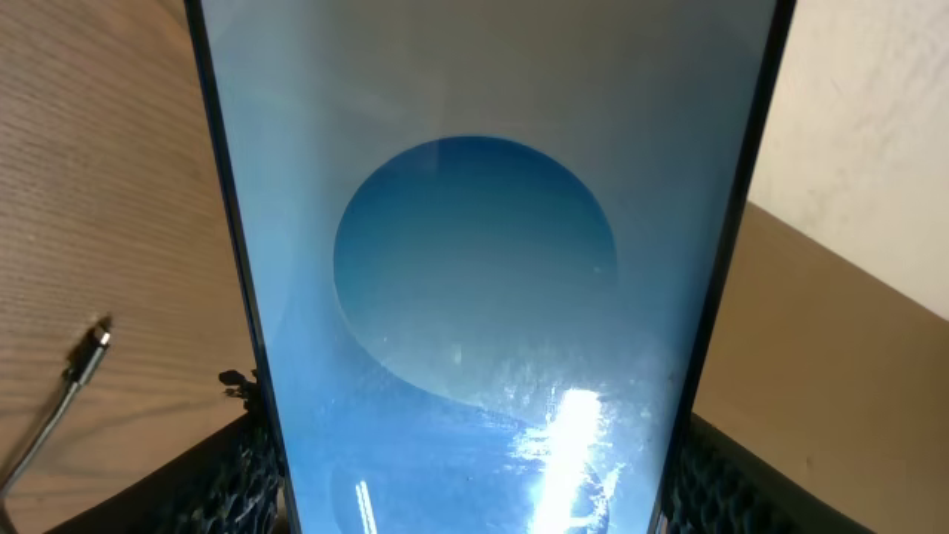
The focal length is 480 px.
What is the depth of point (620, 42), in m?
0.06
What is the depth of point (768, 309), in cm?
81.8
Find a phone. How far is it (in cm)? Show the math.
Pixel: (485, 153)
Opposite edges: (239, 267), (725, 267)
Apparent size = 725 − 239 = 486 px
Physical size ≈ 7.7 cm
Depth = focal length × physical size ÷ apparent size = 480 × 7.7 ÷ 486 = 7.6 cm
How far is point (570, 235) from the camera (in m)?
0.07
